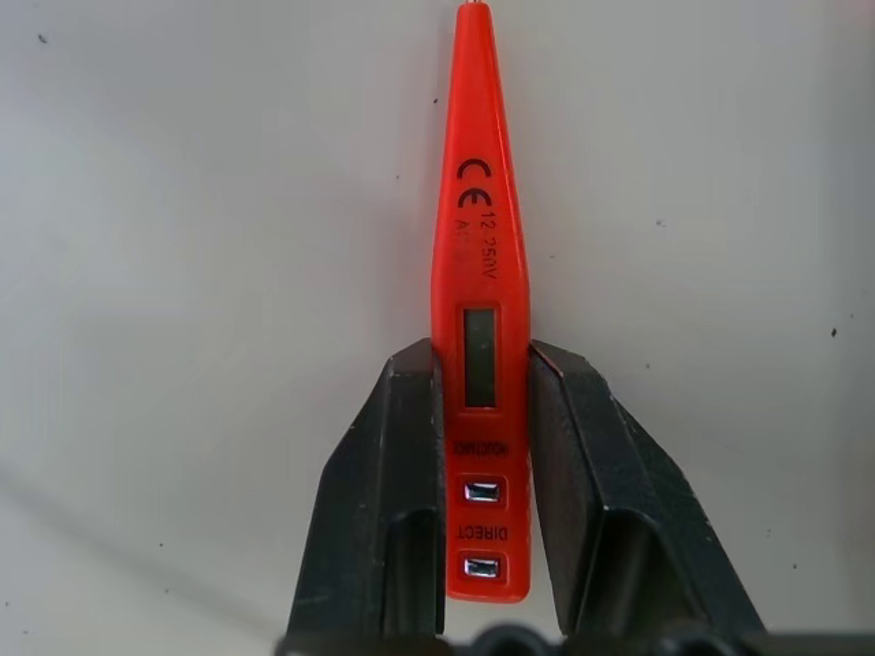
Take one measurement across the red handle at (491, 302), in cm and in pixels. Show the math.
Physical span: about 1.6 cm
Edges: (432, 303), (528, 302)
Apparent span = sqrt((528 - 432)^2 + (303 - 302)^2) = 96 px
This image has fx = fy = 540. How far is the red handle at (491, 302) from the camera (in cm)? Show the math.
Distance = focal length * physical span / apparent span = 540 * 1.6 / 96 = 9.0 cm
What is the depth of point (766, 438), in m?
0.102
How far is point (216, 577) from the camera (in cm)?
11.1
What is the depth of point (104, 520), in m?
0.109
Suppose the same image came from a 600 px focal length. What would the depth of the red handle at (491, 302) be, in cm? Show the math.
Distance = focal length * physical span / apparent span = 600 * 1.6 / 96 = 10.0 cm
